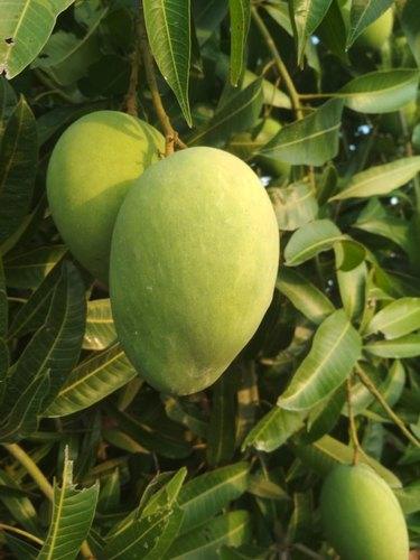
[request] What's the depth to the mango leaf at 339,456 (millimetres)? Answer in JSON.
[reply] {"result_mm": 840}
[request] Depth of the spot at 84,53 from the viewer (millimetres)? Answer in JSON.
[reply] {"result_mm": 781}
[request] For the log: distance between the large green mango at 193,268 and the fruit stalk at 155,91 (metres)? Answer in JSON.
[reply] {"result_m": 0.132}
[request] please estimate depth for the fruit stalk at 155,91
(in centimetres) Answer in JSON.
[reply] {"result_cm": 65.2}
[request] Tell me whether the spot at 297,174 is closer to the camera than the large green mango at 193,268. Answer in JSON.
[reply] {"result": false}
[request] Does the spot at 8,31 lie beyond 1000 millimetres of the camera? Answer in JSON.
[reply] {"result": false}
